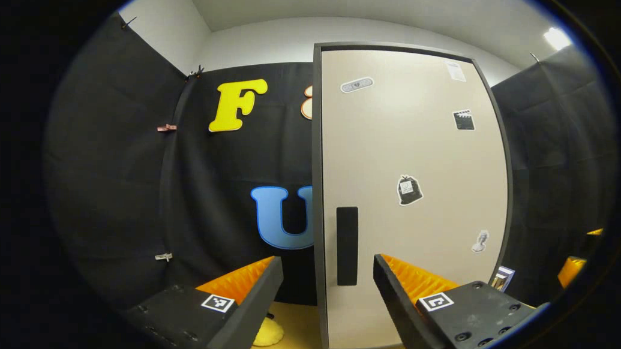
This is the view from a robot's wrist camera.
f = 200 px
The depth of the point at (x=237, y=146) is 80 cm.
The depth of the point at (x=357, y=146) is 29 cm.
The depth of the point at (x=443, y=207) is 25 cm.
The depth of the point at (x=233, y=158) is 79 cm.
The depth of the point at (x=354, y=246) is 26 cm.
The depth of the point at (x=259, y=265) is 13 cm.
